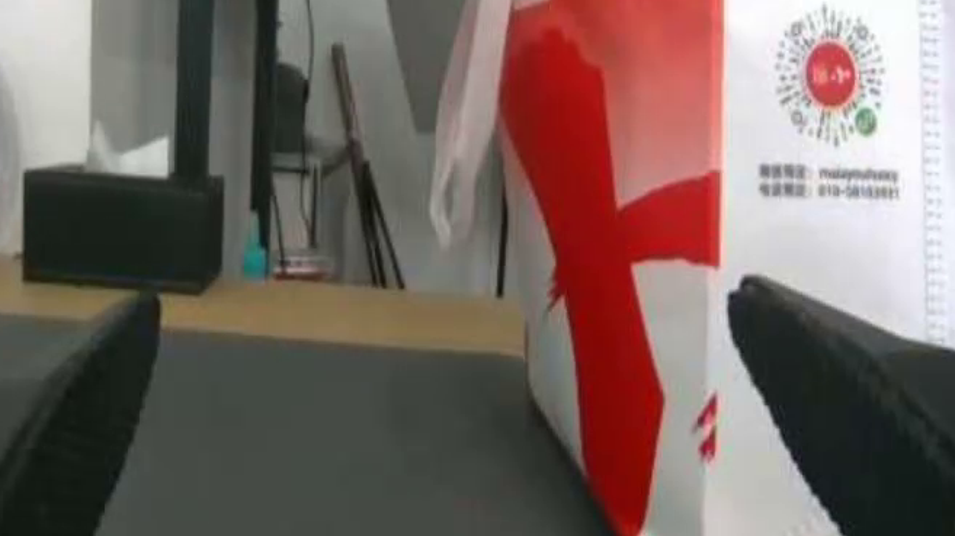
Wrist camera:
the black tissue box at 101,228 tip-to-tip length = 21.6 cm
proximity winner the bag at 769,39 vs the black tissue box at 101,228 = The bag
line length the bag at 769,39 to the black tissue box at 101,228 = 69.1 cm
